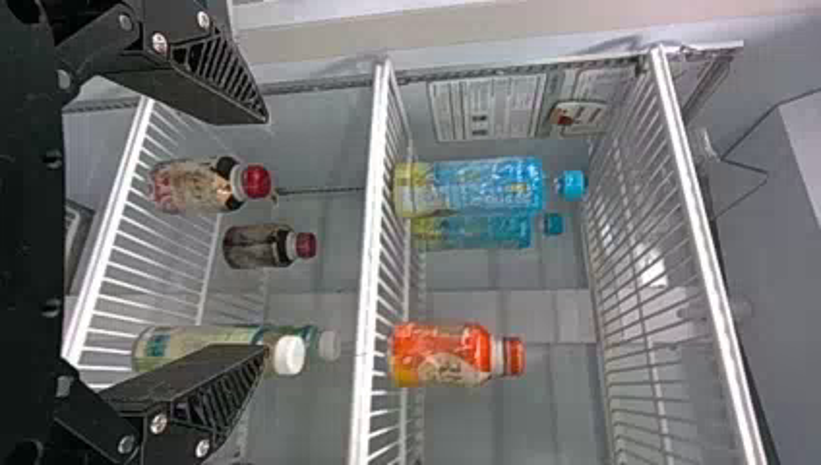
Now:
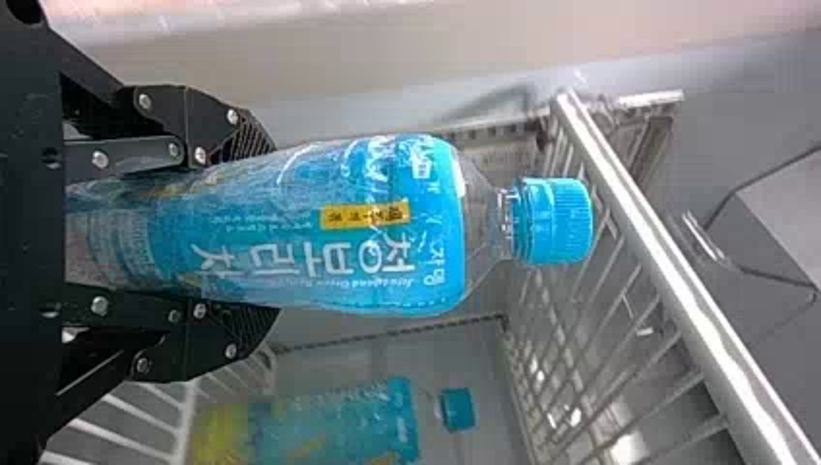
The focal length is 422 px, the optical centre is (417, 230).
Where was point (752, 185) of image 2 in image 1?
[795, 100]
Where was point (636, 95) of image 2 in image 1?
[709, 42]
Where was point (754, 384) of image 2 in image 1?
[697, 205]
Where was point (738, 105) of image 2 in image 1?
[787, 49]
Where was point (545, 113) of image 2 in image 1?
[644, 52]
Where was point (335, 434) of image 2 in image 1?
[486, 227]
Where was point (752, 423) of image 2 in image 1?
[690, 217]
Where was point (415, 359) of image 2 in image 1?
hidden
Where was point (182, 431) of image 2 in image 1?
hidden
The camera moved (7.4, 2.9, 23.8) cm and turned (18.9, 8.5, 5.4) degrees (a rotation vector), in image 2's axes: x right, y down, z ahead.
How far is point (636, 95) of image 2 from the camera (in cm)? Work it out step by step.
In image 1: (709, 42)
Lens distortion: small
With the camera's turn undone = (709, 42) rotated by (-18.9, -8.5, -5.4) degrees = (595, 181)
Parallax in y = 181 - 95 = 86 px
Pixels from centre = 181 - 230 = -49 px
Depth = (focal length * move down - pixels from centre * move ahead) / parallax = (422 * 2.9 - (-49) * 23.8) / 86 = (1223.8 - (-1166.2)) / 86 = 2390 / 86 = 27.8 cm
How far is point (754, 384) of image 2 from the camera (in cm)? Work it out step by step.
In image 1: (697, 205)
Lens distortion: small
With the camera's turn undone = (697, 205) rotated by (-18.9, -8.5, -5.4) degrees = (623, 321)
Parallax in x = 623 - 754 = -131 px
Pixels from centre = 623 - 417 = 206 px
Depth = (focal length * move right - pixels from centre * move ahead) / parallax = (422 * 7.4 - 206 * 23.8) / (-131) = (3122.8 - 4902.8) / (-131) = -1780 / (-131) = 13.6 cm
